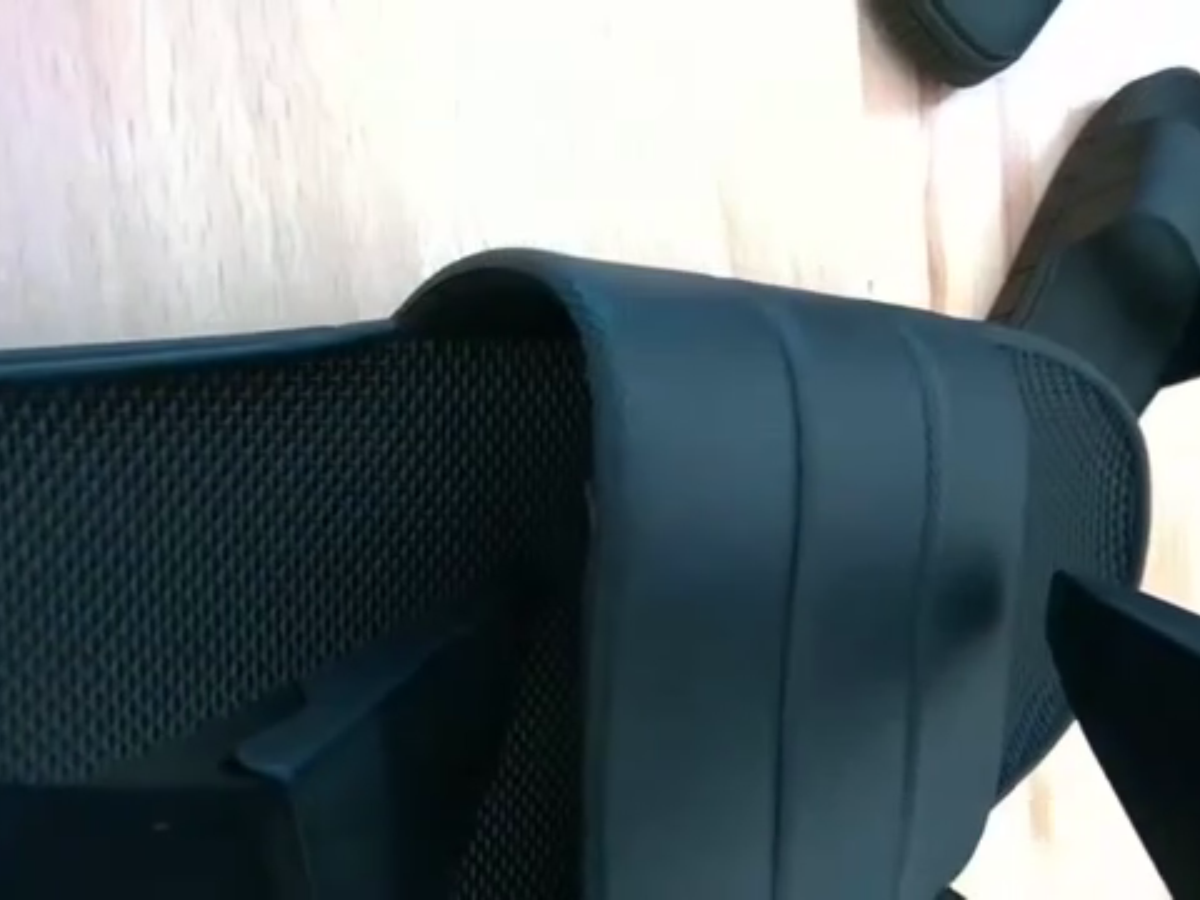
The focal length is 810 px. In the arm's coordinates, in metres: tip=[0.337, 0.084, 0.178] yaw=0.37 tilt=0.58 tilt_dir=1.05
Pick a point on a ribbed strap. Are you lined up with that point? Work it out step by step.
Ribbed strap: pixel (821, 576)
Where the gripper would land: (776, 600)
Error right in the image ≈ 0.000 m
Error up in the image ≈ 0.004 m
Image right, in the arm's axes = (cos(yaw), sin(yaw)) = (cos(0.37), sin(0.37)) = (0.932, 0.362)
Image up, in the arm's axes = (-sin(yaw), cos(yaw)) = (-0.362, 0.932)
Move = error right × image right + error up × image up = 0.000 × (0.932, 0.362) + 0.004 × (-0.362, 0.932) = (-0.001, 0.004) m
Goal = tip + move = (0.337, 0.084) + (-0.001, 0.004) = (0.336, 0.088) m
Distance to move = √((-0.001)² + 0.004²) = 0.004 m
Lined up (within 0.02 m)? 0.004 < 0.02, so yes
